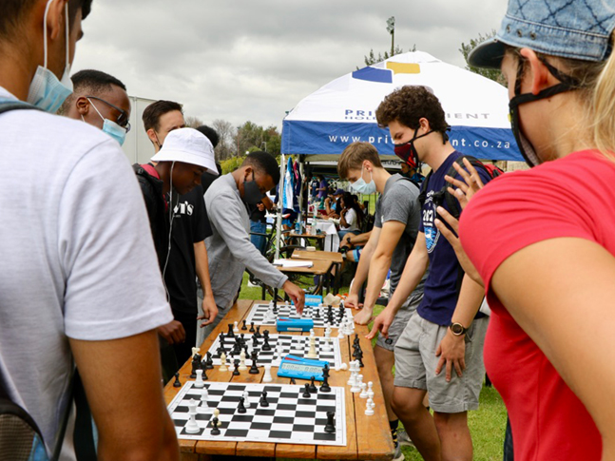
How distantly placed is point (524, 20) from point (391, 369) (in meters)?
3.83

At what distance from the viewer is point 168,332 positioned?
11.0 feet

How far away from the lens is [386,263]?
4099 mm

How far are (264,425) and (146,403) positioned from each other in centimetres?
152

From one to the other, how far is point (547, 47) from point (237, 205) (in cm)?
388

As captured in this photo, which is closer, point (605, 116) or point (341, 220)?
point (605, 116)

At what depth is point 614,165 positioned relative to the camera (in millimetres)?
752

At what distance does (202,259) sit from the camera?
4424 mm

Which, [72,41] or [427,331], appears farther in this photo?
[427,331]

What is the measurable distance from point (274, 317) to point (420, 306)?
49.7 inches

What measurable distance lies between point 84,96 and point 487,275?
302 cm

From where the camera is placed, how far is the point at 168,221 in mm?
3930

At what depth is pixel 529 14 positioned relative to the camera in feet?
2.89

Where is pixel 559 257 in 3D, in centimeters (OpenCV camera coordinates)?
(30, 3, 62)

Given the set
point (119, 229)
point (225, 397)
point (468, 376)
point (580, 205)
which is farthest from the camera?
point (468, 376)

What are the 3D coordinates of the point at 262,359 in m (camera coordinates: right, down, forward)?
(-0.27, 0.78, 3.12)

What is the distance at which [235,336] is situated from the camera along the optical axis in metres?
3.47

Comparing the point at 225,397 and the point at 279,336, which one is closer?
the point at 225,397

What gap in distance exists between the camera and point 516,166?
13.5 m

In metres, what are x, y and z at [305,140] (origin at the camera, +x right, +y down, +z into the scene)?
(-0.03, -1.39, 8.02)

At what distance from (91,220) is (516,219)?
62 cm

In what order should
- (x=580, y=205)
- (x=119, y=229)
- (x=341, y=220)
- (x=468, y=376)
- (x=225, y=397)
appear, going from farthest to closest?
(x=341, y=220), (x=468, y=376), (x=225, y=397), (x=119, y=229), (x=580, y=205)

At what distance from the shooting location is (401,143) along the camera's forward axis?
143 inches
